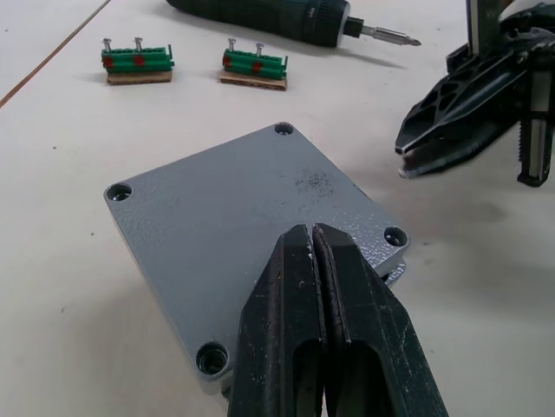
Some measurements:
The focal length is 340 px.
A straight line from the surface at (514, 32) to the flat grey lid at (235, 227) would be 16.3 cm long.
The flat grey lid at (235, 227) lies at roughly 10.8 cm from the camera.
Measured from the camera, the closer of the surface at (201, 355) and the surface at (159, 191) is the surface at (201, 355).
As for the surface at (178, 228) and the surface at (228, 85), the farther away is the surface at (228, 85).
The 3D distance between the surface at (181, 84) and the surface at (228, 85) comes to 3.3 cm.
